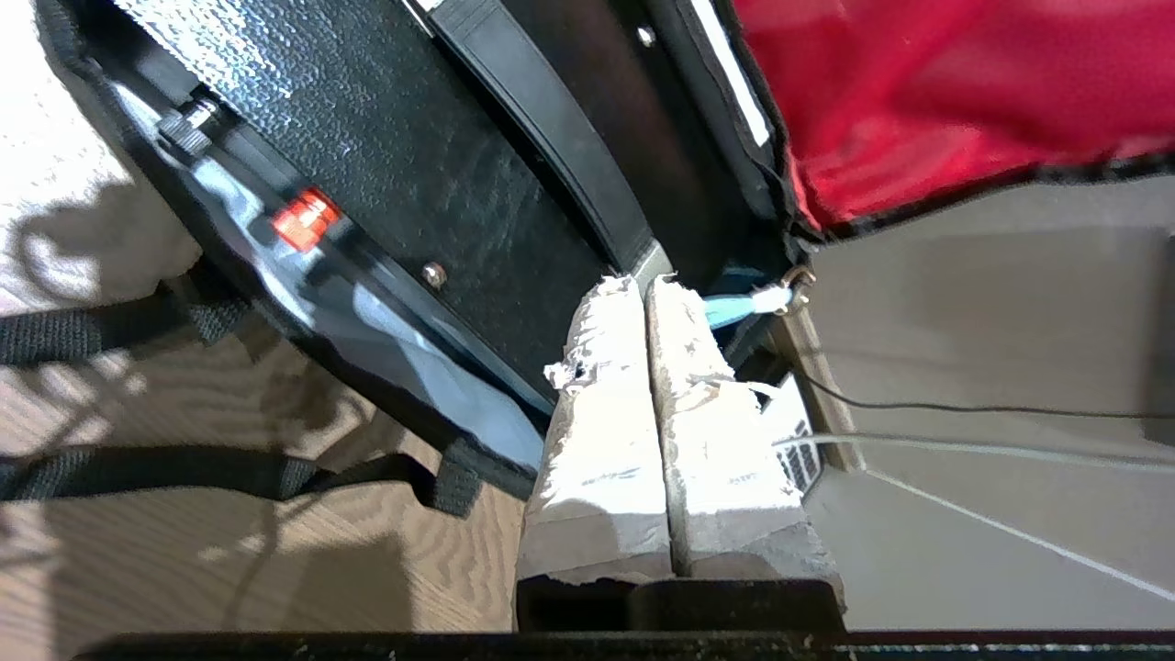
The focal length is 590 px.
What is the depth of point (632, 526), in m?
0.08
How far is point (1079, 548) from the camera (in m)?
0.53
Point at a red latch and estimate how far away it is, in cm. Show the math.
Pixel: (308, 218)
Edges: (285, 241), (328, 198)
Apparent span = sqrt((328 - 285)**2 + (241 - 198)**2) = 61 px
Real span ~ 2.3 cm
Depth = focal length * real span / apparent span = 590 * 2.3 / 61 = 22.2 cm
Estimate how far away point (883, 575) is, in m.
0.63
